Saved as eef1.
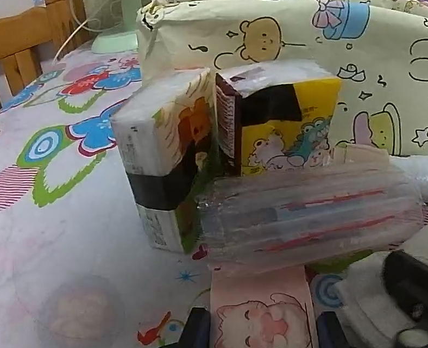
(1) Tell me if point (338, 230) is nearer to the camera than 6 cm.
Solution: no
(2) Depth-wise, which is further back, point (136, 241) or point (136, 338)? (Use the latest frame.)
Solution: point (136, 241)
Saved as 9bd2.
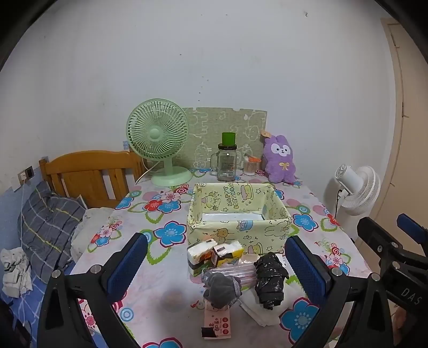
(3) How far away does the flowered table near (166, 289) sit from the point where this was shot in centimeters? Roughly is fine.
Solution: 25
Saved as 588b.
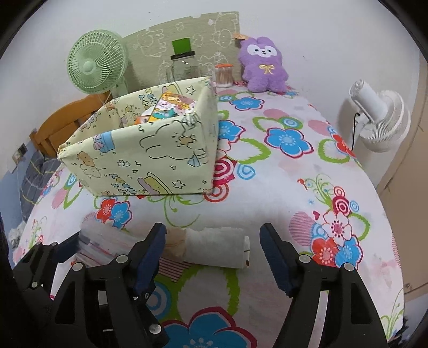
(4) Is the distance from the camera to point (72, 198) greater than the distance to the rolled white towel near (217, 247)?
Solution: yes
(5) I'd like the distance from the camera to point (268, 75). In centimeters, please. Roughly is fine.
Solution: 37
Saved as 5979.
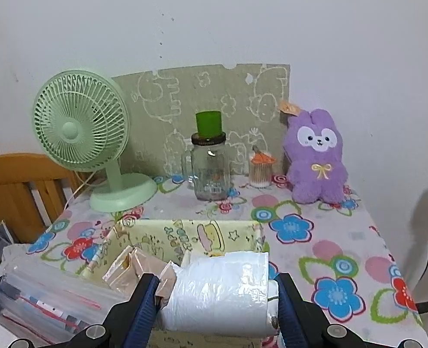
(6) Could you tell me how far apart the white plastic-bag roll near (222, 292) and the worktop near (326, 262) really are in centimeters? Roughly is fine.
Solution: 34
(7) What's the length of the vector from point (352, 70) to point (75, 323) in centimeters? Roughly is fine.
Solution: 69
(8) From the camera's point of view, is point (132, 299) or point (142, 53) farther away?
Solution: point (142, 53)
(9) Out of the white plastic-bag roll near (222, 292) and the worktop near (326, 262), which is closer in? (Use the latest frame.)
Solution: white plastic-bag roll
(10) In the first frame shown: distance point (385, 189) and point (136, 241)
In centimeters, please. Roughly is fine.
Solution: 12
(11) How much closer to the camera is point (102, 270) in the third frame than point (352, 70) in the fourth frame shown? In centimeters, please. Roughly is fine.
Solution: 49
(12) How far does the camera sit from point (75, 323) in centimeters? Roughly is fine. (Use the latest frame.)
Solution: 10
